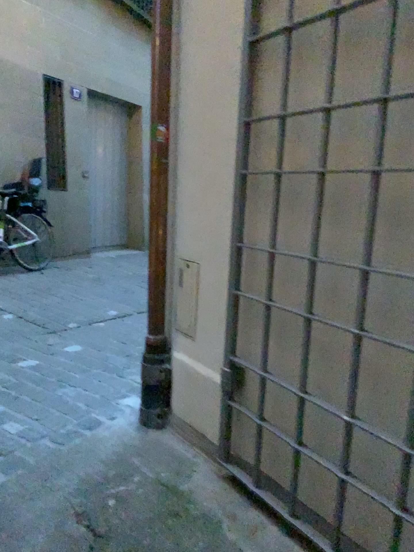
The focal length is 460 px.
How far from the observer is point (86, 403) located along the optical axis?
2074 mm

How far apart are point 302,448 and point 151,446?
2.25 feet

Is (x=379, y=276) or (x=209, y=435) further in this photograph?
(x=209, y=435)

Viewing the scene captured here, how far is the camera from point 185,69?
1709 mm

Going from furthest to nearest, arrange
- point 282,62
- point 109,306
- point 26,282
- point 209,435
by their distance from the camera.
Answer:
point 26,282 → point 109,306 → point 209,435 → point 282,62

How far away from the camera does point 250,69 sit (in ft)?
4.42

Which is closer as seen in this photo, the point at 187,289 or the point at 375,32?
the point at 375,32

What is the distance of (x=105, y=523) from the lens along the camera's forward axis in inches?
52.4

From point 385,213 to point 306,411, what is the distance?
606mm

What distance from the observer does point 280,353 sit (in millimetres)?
1380

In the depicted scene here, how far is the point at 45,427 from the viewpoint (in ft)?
6.04

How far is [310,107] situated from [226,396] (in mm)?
981

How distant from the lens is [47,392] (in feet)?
7.15

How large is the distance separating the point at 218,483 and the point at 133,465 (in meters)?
0.30

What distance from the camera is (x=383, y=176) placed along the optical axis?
106cm

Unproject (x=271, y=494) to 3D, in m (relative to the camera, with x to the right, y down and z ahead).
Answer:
(0.20, 0.69, 1.42)

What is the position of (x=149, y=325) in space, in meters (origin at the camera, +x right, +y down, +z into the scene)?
(-0.23, 0.22, 1.84)

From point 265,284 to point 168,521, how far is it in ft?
2.48

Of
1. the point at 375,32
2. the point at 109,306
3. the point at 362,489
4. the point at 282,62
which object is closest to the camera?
the point at 375,32

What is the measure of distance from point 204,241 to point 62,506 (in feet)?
3.18

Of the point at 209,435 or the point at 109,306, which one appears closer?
the point at 209,435

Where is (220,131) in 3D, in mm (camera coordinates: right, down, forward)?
(47, -469, 1559)

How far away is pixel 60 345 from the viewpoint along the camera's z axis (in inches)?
116
